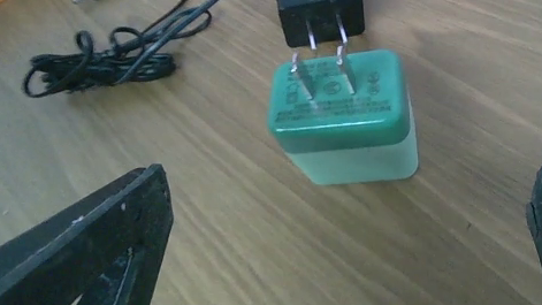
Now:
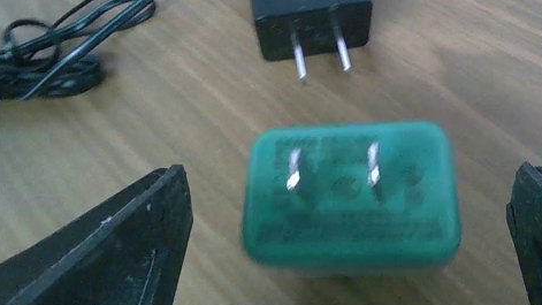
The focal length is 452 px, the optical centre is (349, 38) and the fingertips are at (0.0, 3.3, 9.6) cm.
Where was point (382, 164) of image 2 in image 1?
[353, 72]
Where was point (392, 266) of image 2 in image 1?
[361, 132]
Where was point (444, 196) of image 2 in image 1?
[393, 87]
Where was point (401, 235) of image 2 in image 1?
[364, 110]
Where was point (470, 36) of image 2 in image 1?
[440, 20]
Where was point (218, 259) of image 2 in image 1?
[256, 181]
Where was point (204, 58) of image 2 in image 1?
[246, 51]
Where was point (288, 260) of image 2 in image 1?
[295, 132]
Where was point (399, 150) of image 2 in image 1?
[365, 65]
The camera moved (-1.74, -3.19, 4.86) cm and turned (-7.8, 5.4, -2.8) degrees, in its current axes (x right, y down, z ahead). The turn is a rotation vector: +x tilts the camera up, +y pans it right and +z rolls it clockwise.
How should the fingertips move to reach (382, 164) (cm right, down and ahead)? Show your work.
Match in image 1: (353, 72)
Lens distortion: small
With the camera's turn undone = (353, 72) rotated by (7.8, -5.4, 2.8) degrees = (310, 9)
Disparity in y = 9 - 164 = -155 px
Pixels from centre = 9 - 38 = -29 px
Depth = (focal length * move down - pixels from centre * move ahead) / disparity = (452 * (-3.19) - (-29) * 4.86) / (-155) = (-1441.88 - (-140.94)) / (-155) = -1300.94 / (-155) = 8.4 cm
Right of the camera = (x - centre x) * depth / focal length = (382 - 349) * 8.4 / 452 = 0.6 cm
Down from the camera = (y - centre y) * depth / focal length = (164 - 38) * 8.4 / 452 = 2.3 cm
From the fingertips = (right, down, depth) - fingertips = (0.6, 2.3, 8.4) - (0.0, 3.3, 9.6) = (0.6, -1.0, -1.2) cm
Would closing now pinch that exact spot? maybe
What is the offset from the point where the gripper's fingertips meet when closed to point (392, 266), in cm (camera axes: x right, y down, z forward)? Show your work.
Match in image 1: (361, 132)
Lens distortion: small
With the camera's turn undone = (361, 132) rotated by (7.8, -5.4, 2.8) degrees = (315, 69)
Disparity in y = 69 - 266 = -197 px
Pixels from centre = 69 - 38 = 31 px
Depth = (focal length * move down - pixels from centre * move ahead) / disparity = (452 * (-3.19) - 31 * 4.86) / (-197) = (-1441.88 - 150.66) / (-197) = -1592.54 / (-197) = 8.1 cm
Right of the camera = (x - centre x) * depth / focal length = (392 - 349) * 8.1 / 452 = 0.8 cm
Down from the camera = (y - centre y) * depth / focal length = (266 - 38) * 8.1 / 452 = 4.1 cm
From the fingertips = (right, down, depth) - fingertips = (0.8, 4.1, 8.1) - (0.0, 3.3, 9.6) = (0.8, 0.8, -1.5) cm
Would closing now pinch that exact spot? yes
